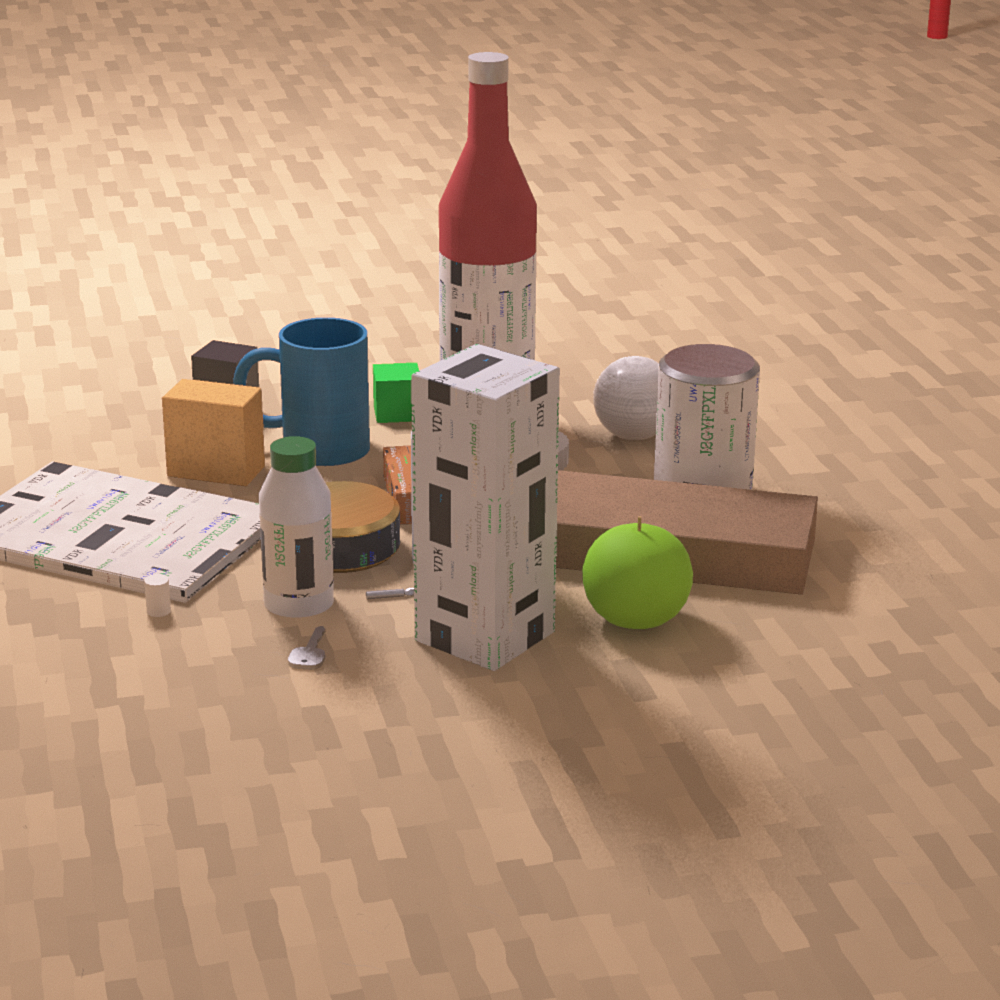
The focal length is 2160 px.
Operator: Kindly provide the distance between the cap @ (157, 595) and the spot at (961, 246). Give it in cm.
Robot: About 104 centimeters
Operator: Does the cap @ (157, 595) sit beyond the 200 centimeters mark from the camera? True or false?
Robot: False
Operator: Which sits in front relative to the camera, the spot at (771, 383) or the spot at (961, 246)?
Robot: The spot at (771, 383)
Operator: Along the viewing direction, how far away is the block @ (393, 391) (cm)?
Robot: About 174 centimeters
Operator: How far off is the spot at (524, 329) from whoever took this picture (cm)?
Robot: About 168 centimeters
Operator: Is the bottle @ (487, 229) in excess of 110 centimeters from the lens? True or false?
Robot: True
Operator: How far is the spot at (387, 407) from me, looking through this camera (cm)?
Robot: About 174 centimeters
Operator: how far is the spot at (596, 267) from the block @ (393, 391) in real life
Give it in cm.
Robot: About 42 centimeters
